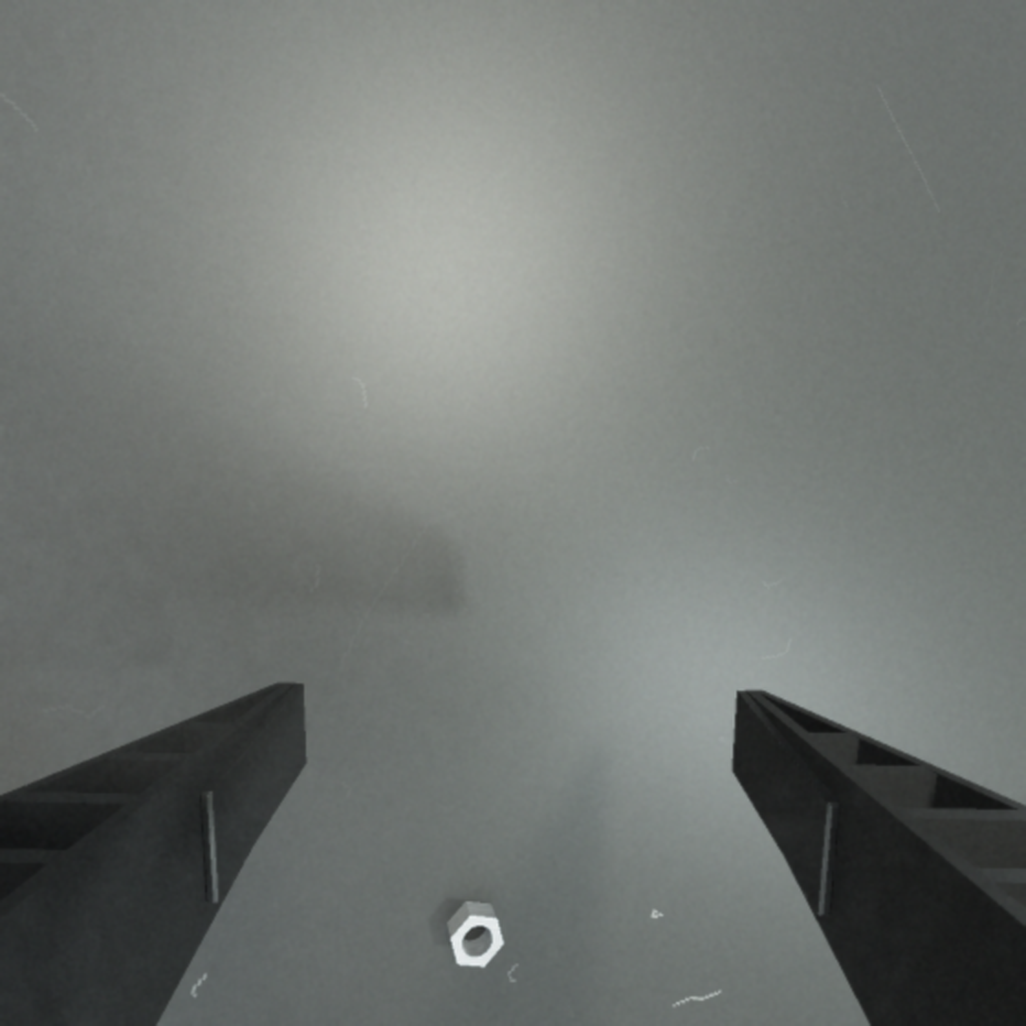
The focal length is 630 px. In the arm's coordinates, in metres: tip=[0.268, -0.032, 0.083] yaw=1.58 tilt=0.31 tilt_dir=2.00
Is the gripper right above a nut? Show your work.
Nut: at (479, 946)
Spot straight below the gripper: (469, 664)
Error right in the picture ~ 0.003 m
Error up in the picture ~ -0.077 m
Picture right, in the arm's axes = (cos(yaw), sin(yaw)) = (cos(1.58), sin(1.58)) = (-0.009, 1.000)
Picture up, in the arm's axes = (-sin(yaw), cos(yaw)) = (-1.000, -0.009)
Move = error right * picture right + error up * picture up = 0.003 * (-0.009, 1.000) + (-0.077) * (-1.000, -0.009) = (0.077, 0.004) m
New position = tip + move = (0.268, -0.032) + (0.077, 0.004) = (0.345, -0.028) m
Distance to move = sqrt(0.077**2 + 0.004**2) = 0.077 m
Lined up (within 0.02 m)? 0.077 >= 0.02, so no
